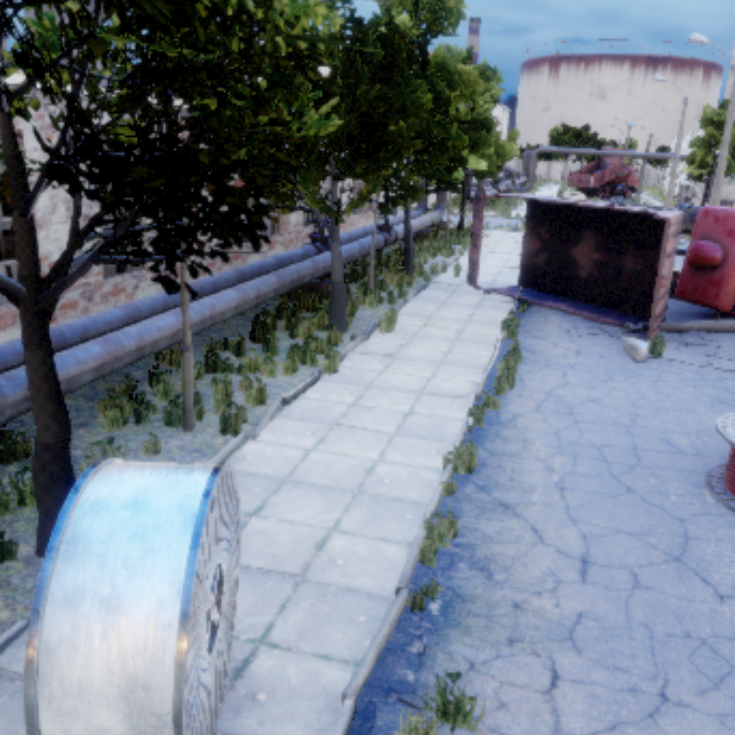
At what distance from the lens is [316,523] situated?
8243 mm

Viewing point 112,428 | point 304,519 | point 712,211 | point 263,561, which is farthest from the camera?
point 712,211

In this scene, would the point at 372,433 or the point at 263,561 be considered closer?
the point at 263,561

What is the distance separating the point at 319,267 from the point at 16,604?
43.6 feet

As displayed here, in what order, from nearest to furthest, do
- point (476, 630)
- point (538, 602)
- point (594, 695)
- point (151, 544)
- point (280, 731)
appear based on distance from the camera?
point (151, 544)
point (280, 731)
point (594, 695)
point (476, 630)
point (538, 602)

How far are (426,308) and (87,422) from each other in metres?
10.9

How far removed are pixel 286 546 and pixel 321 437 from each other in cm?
308

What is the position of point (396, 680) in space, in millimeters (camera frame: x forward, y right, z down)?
(5888, 257, 2643)

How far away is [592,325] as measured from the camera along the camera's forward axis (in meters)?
18.5

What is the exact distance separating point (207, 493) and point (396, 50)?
11985mm

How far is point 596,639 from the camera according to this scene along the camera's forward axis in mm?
6445

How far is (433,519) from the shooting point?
8.43 m

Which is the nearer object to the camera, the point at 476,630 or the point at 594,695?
the point at 594,695

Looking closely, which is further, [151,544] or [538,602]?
[538,602]

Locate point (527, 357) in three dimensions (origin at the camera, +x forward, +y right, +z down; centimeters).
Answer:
(1525, 360, -23)

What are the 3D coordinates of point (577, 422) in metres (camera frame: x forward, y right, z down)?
(11.66, 3.60, 0.93)

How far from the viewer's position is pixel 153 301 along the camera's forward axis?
43.9 feet

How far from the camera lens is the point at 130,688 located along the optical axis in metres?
4.08

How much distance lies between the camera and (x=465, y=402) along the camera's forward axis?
12.3 m

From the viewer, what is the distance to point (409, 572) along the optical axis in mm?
7134

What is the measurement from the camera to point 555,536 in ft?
26.7

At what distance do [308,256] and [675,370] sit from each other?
10.9 meters

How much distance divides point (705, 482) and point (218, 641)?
286 inches
